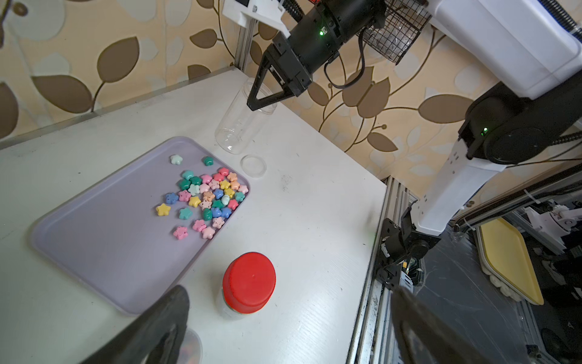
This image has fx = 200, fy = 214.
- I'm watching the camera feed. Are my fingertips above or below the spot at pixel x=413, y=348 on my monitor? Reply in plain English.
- The fingertips appear above the spot at pixel x=413, y=348 in the photo.
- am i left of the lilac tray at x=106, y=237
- No
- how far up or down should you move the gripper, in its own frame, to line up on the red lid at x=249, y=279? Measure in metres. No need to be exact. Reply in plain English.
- For the arm to point straight at the red lid at x=249, y=279, its up/down shift in the gripper's own frame is 0.14 metres down.
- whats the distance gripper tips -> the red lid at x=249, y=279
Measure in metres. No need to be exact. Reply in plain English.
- From the end effector fingertips to the red lid at x=249, y=279 it is 0.19 metres.
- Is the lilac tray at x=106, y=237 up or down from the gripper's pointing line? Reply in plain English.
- For pointing at the lilac tray at x=106, y=237, the required vertical shift in the gripper's frame is down.
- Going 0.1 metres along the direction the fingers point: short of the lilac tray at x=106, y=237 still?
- Yes
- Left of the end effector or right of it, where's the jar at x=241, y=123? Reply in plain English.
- Relative to my fingers, the jar at x=241, y=123 is on my left.
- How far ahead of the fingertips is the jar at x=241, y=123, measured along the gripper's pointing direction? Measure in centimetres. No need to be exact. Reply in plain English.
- In the gripper's forward direction, the gap from the tips to the jar at x=241, y=123 measures 31 centimetres.
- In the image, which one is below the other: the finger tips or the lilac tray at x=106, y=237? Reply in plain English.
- In the image, the finger tips are below the lilac tray at x=106, y=237.
